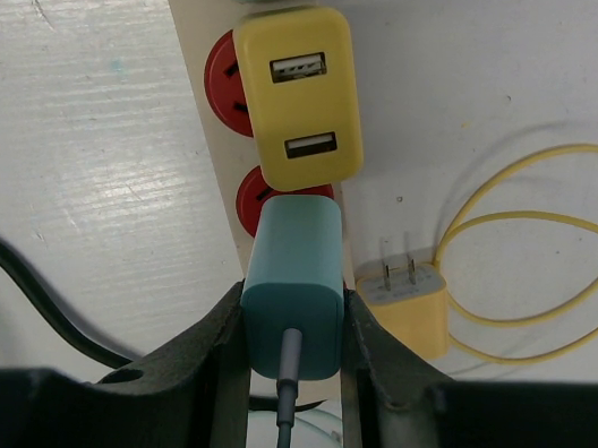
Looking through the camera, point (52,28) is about 0.16 meters away.
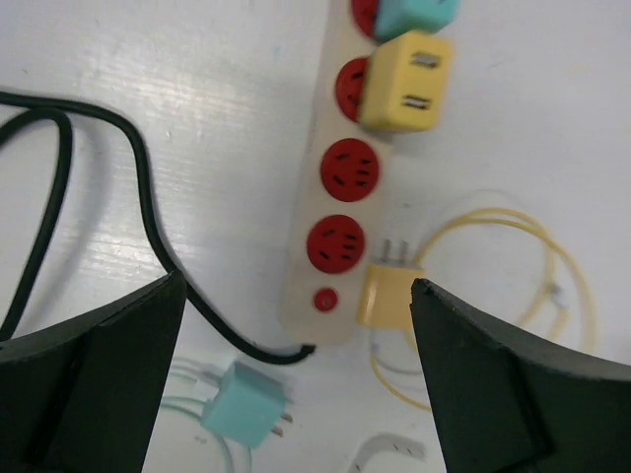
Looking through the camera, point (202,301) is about 0.25 meters away.
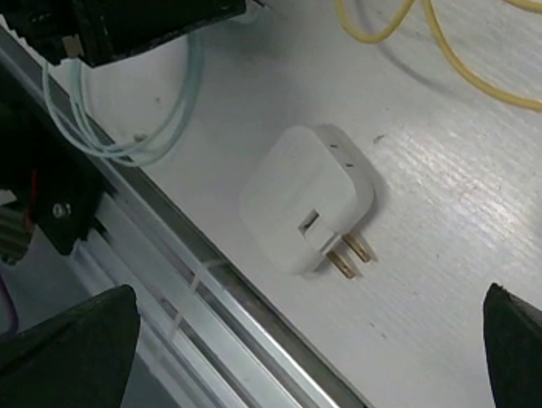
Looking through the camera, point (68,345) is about 0.11 meters away.
